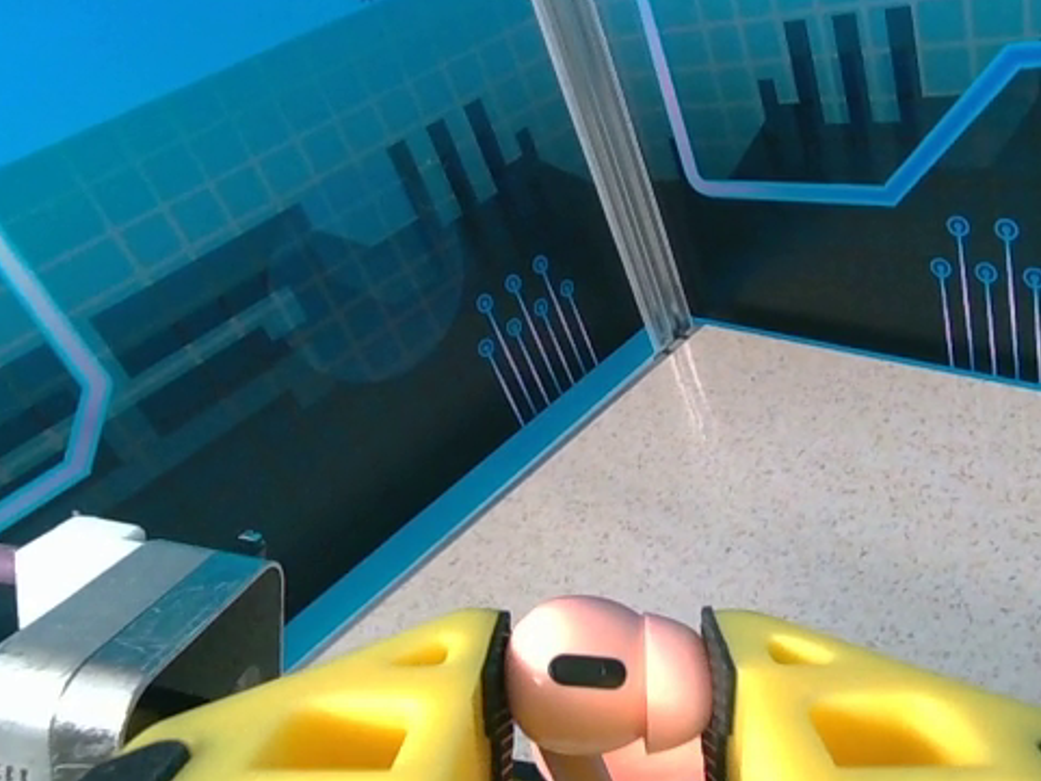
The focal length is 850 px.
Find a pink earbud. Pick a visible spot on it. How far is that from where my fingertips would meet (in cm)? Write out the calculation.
Where the fingertips would meet: at (606, 654), depth ≈ 9.3 cm
Pink earbud: at (602, 676), depth ≈ 8.1 cm
Ahead = object depth − fingertip depth = 8.1 − 9.3 = -1.2 cm
Right of the fingertips ≈ -0.1 cm
Down from the fingertips ≈ -0.2 cm
Total distance = √(ahead² + right² + down²) = √((-1.2)² + (-0.1)² + (-0.2)²) = 1.2 cm
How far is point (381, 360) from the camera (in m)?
0.75
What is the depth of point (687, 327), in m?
0.95
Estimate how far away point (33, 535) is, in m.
0.59
